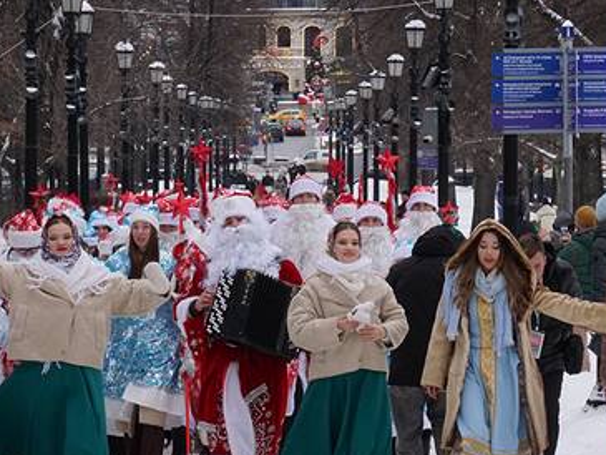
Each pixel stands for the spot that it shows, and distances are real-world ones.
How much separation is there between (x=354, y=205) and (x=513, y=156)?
296 inches

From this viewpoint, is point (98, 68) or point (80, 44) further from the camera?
point (98, 68)

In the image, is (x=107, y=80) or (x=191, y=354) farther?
(x=107, y=80)

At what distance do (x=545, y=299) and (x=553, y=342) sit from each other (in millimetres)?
1826

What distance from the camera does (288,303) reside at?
10474 mm

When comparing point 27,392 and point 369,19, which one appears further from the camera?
point 369,19

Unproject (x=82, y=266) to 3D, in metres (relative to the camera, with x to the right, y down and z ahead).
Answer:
(-1.18, 0.21, 9.69)

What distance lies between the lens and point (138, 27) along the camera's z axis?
66122 mm

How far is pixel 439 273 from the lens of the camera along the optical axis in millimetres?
11030

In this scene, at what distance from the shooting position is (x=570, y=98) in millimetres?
19988

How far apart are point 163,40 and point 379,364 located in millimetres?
66653

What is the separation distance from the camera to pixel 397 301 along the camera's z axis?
10984 mm

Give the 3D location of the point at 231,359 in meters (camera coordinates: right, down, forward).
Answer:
(-0.41, 0.76, 10.44)

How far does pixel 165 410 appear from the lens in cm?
1285

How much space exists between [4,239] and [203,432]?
2.26 meters

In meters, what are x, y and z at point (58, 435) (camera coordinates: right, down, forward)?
(-1.29, 1.10, 9.52)

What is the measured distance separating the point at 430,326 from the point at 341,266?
1220 mm

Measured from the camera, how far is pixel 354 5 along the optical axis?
37.2m

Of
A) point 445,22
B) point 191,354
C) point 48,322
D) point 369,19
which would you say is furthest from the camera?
point 369,19

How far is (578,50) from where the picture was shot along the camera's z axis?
20.0m

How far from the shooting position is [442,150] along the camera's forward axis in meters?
28.1

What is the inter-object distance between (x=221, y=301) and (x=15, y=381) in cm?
135

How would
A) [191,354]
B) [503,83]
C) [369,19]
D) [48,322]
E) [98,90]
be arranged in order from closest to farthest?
[48,322]
[191,354]
[503,83]
[369,19]
[98,90]
